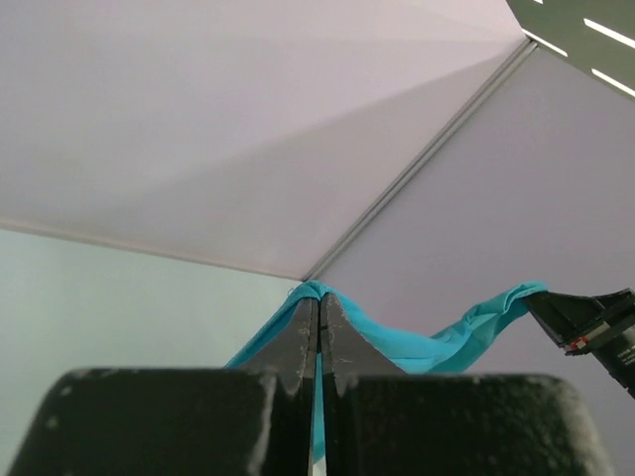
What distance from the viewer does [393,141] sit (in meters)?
1.05

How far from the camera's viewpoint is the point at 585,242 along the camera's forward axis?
0.81 meters

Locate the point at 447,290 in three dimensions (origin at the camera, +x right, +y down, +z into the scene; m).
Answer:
(0.329, 0.127, 1.004)

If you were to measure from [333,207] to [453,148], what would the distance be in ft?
1.23

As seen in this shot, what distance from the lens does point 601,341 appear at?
45.1cm

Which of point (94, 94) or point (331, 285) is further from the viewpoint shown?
point (331, 285)

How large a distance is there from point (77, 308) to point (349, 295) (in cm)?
74.8

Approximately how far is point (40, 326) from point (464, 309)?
896mm

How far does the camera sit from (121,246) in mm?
912

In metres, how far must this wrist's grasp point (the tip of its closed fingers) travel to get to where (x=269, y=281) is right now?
1.04

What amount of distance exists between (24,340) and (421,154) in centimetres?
101.1

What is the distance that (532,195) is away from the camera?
35.77 inches

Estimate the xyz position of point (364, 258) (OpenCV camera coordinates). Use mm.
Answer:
(136, 53, 1214)

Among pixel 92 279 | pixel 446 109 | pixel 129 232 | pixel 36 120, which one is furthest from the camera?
pixel 446 109

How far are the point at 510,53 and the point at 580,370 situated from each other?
0.77m

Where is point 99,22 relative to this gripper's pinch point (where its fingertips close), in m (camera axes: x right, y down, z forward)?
(-0.341, -0.357, 0.446)

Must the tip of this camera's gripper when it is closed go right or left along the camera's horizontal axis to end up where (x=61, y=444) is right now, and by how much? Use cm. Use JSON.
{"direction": "left", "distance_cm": 1.9}

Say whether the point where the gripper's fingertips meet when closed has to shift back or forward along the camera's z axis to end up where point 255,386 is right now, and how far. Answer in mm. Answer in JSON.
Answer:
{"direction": "back", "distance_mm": 113}

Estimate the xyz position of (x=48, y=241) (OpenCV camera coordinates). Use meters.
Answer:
(-0.557, 0.001, 0.784)

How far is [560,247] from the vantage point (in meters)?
0.85

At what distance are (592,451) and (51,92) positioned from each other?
814 mm

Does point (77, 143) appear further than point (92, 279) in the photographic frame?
No

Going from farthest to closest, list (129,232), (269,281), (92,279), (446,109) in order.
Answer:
(269,281) → (446,109) → (129,232) → (92,279)

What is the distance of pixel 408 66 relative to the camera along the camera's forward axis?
2.910 ft

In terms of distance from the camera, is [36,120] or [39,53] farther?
[36,120]

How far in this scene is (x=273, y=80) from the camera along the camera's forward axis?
780 millimetres

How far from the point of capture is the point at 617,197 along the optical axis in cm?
79.4
